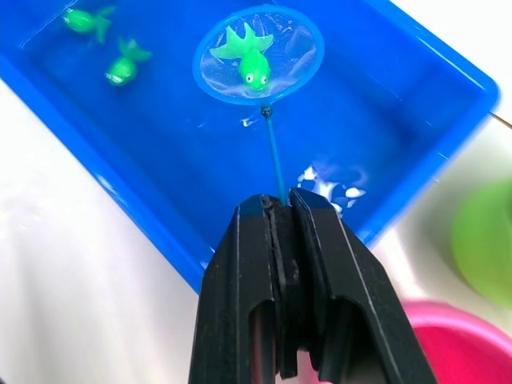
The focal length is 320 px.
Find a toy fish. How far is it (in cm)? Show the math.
Position in the image: (122, 72)
Edge pixels: (110, 82), (137, 44)
Size in pixels = sqrt((137 - 110)^2 + (82 - 44)^2) = 47 px
Actual size: about 3.7 cm
Depth = focal length * actual size / size in pixels = 320 * 3.7 / 47 = 25.2 cm
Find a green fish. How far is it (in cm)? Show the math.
Position in the image: (248, 48)
Edge pixels: (226, 36), (269, 67)
Size in pixels = sqrt((269 - 226)^2 + (67 - 36)^2) = 53 px
Actual size: about 3.1 cm
Depth = focal length * actual size / size in pixels = 320 * 3.1 / 53 = 18.7 cm
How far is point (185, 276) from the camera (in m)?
0.158
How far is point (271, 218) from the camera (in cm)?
7.7
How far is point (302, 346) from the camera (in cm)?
6.4
